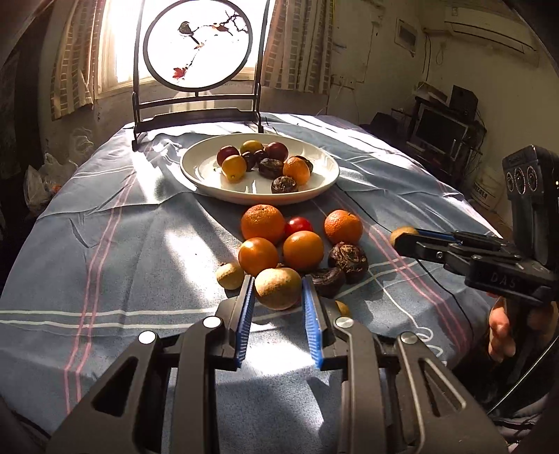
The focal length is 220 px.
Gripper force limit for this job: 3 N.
**Question:** Give me the range from the camera to pixel [265, 107]. Give it in cm.
**Answer:** 110.5

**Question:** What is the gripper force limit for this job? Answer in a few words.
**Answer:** 3 N

**Question:** Pixel [395, 65] is how far from the camera (cm)?
**Answer:** 111.5

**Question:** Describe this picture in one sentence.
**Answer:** A gripper holds a round tan item over a cloth-covered table with fruit and a plate, while a second gripper is held at the right.

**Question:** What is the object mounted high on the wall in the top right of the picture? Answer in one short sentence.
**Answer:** It is an air conditioner.

**Question:** Compute the depth of pixel [435, 150] in camera coordinates. Give it in cm.
**Answer:** 121.4

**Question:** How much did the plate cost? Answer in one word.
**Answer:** Unknown

**Question:** how far between the blue striped cloth @ [115, 251] and pixel [265, 107]
Give it in cm.
**Answer:** 117.9

